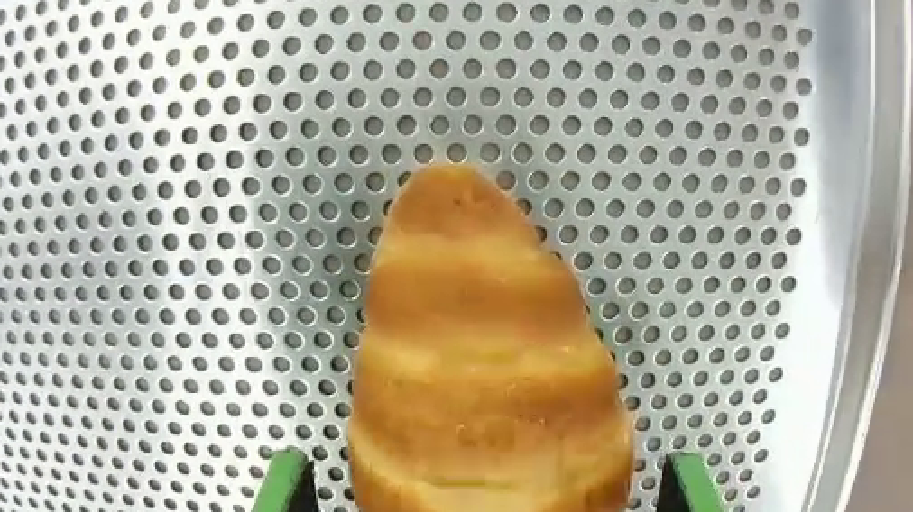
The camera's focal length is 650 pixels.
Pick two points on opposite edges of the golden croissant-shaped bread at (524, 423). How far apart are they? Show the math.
True size ≈ 6.3 cm
Endpoints: (355, 406), (629, 435)
Size in pixels = √((629 − 355)² + (435 − 406)²) = 276 px
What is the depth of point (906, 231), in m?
0.17
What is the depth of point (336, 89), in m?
0.15
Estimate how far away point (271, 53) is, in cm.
14.9
